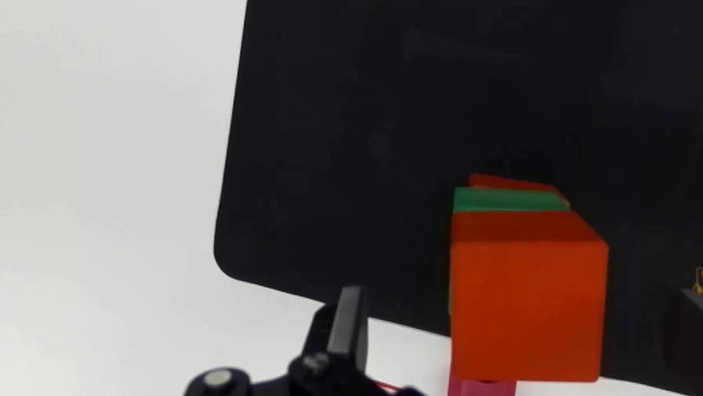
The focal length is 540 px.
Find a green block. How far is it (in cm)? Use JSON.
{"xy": [509, 199], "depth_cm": 24.1}
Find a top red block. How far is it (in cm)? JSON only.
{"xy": [532, 304], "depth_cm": 17.7}
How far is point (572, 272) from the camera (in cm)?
17.3
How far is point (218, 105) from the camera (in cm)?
32.5
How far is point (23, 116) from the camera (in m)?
0.339
